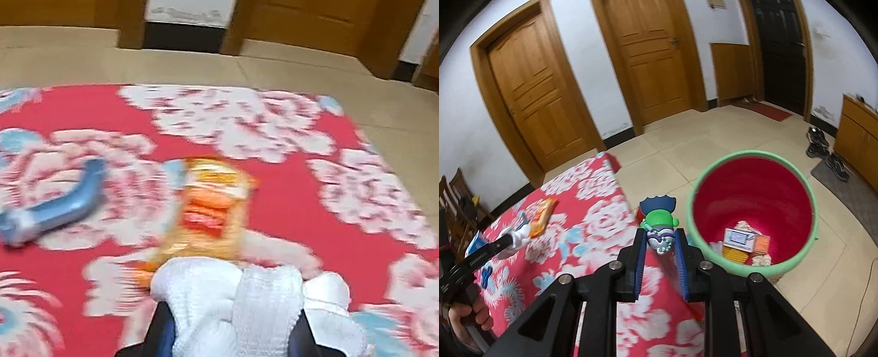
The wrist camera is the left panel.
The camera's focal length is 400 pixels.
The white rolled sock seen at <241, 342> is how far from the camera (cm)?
10.1 centimetres.
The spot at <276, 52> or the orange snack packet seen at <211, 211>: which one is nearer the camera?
The orange snack packet seen at <211, 211>.
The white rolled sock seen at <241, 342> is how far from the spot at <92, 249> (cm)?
13.3 centimetres.
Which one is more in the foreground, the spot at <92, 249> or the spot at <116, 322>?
The spot at <116, 322>.
